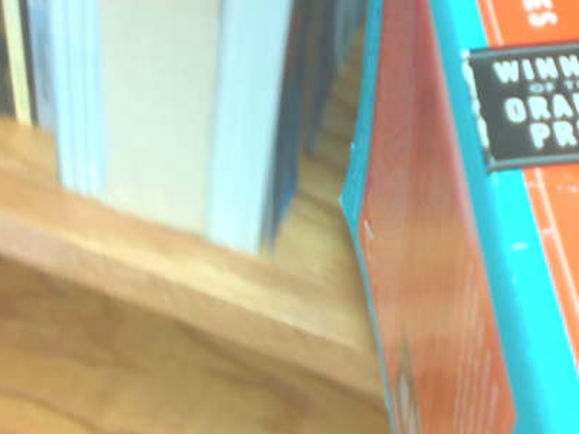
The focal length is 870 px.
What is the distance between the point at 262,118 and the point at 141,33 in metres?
0.042

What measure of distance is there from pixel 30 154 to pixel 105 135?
0.039 m

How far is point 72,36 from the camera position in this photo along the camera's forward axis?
0.826 ft

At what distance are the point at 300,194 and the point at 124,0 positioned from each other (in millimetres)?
98

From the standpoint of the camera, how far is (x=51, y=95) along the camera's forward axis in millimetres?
297

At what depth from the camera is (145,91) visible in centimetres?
25.7

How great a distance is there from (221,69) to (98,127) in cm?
4.8

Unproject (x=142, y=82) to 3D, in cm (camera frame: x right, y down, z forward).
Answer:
(-4.3, -4.0, 25.5)

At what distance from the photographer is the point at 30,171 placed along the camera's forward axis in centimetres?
28.8

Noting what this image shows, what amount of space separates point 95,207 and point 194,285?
4.4 centimetres

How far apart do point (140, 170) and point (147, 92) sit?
0.094 ft

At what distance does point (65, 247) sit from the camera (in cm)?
27.2

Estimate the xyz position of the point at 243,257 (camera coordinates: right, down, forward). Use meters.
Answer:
(-0.015, 0.013, 0.280)

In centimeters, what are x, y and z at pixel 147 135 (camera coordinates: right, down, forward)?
(-4.4, -2.5, 26.6)

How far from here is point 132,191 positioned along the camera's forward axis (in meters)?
0.279

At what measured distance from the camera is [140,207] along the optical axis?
11.12 inches

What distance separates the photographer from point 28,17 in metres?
0.279

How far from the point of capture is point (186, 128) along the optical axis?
0.261 metres
